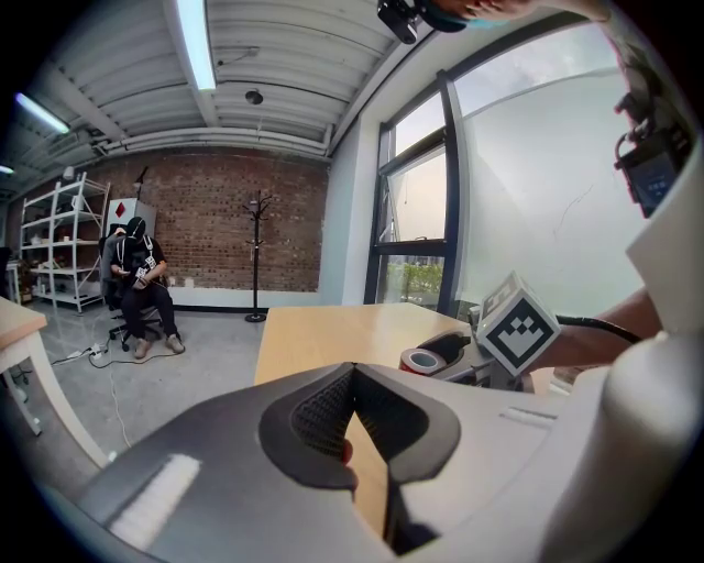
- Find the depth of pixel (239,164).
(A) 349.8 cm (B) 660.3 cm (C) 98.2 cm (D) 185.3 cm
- (D) 185.3 cm
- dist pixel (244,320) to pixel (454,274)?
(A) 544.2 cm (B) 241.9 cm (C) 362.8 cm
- (B) 241.9 cm
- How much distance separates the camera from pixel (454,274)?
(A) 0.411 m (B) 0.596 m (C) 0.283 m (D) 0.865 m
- (D) 0.865 m
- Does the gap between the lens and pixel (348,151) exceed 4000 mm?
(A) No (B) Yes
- (A) No
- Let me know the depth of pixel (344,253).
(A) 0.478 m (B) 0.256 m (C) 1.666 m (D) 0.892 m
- (C) 1.666 m
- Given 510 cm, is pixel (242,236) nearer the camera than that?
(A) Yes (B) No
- (A) Yes
